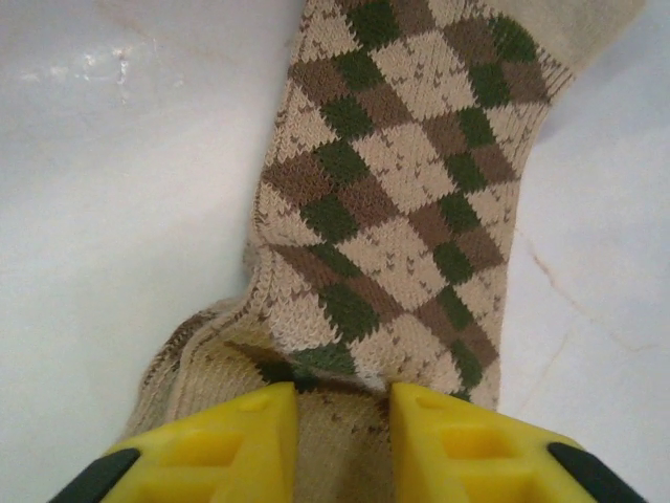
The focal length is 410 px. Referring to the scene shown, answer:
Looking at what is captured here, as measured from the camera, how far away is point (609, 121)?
0.166 meters

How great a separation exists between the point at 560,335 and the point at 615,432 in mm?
43

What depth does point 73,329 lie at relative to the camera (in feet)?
0.268

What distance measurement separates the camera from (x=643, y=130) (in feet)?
0.574

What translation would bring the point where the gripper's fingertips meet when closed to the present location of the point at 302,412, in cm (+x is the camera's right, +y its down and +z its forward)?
(-0.9, -0.1, -0.7)

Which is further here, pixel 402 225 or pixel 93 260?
pixel 402 225

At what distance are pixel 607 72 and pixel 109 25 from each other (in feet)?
0.598

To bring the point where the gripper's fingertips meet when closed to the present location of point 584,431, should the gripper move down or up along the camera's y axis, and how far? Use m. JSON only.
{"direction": "down", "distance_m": 0.027}

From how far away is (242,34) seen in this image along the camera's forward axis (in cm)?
10.4

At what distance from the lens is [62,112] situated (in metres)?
0.085

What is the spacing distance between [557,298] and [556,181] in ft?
0.137

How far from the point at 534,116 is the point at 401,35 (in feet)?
0.171

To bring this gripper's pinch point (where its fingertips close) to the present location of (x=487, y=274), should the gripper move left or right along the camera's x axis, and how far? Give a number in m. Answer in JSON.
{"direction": "right", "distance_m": 0.043}

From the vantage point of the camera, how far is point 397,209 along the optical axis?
0.106 meters

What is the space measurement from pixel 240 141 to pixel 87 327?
53 mm

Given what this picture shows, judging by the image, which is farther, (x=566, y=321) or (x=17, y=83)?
(x=566, y=321)

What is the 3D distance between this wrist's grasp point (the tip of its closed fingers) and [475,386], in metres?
0.039

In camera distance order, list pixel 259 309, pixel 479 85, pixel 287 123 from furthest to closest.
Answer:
pixel 479 85 > pixel 287 123 > pixel 259 309

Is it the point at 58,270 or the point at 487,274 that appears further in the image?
the point at 487,274

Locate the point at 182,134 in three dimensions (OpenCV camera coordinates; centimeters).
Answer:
(-3.5, -2.7, 9.5)

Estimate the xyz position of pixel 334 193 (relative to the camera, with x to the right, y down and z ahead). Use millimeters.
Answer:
(0, -14, 100)

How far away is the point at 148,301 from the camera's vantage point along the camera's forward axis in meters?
0.088

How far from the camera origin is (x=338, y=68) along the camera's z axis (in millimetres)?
105

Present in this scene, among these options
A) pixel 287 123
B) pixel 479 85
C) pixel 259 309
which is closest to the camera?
pixel 259 309

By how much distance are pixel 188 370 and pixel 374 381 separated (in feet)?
0.122

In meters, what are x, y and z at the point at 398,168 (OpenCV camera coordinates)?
(0.016, -0.022, 0.108)

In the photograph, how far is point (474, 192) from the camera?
11.9cm
